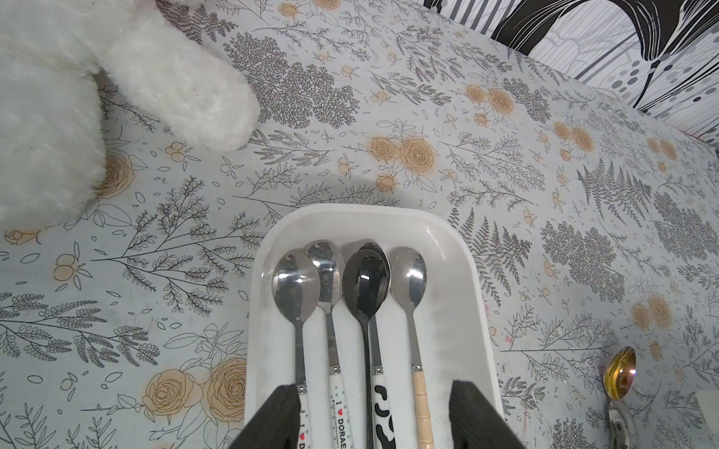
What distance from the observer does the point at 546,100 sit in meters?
0.434

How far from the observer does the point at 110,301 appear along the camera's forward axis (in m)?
0.213

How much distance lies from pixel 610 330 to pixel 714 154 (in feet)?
1.636

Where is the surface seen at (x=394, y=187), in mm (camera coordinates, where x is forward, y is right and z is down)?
(309, 37, -35)

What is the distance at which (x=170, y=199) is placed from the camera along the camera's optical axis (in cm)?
24.5

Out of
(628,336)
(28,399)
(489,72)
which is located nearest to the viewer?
(28,399)

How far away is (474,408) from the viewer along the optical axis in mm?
77

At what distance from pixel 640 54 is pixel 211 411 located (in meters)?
0.686

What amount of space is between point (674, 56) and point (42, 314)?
2.559ft

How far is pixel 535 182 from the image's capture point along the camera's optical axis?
0.372 metres

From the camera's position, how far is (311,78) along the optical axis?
1.057 ft

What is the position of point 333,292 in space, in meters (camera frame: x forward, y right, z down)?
(0.238, -0.019, 0.050)

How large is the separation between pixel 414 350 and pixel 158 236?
0.221m

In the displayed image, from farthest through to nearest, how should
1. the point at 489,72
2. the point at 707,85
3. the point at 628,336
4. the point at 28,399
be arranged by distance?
the point at 707,85, the point at 489,72, the point at 628,336, the point at 28,399

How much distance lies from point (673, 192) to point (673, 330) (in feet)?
0.733

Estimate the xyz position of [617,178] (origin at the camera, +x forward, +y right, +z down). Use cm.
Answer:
(42.5, 37.9, -6.3)

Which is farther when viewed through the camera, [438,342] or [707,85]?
[707,85]

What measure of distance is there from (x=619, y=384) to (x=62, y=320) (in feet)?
1.573

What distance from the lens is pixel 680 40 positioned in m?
0.418

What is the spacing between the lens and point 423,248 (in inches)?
9.85

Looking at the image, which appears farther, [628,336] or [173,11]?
[628,336]

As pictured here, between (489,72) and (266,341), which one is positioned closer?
(266,341)

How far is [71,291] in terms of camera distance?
0.209 metres
